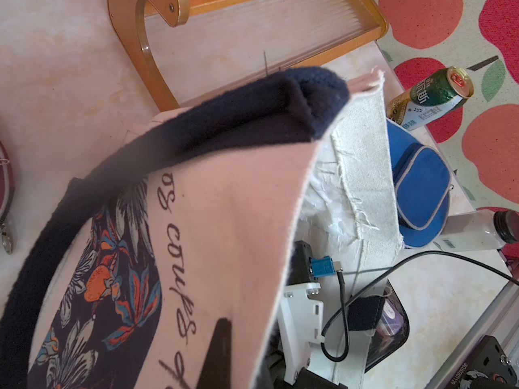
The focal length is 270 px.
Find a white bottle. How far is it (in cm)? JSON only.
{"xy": [479, 230], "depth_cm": 39.8}
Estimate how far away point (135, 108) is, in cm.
36.2
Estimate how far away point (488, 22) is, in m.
0.48
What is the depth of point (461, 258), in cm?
47.3
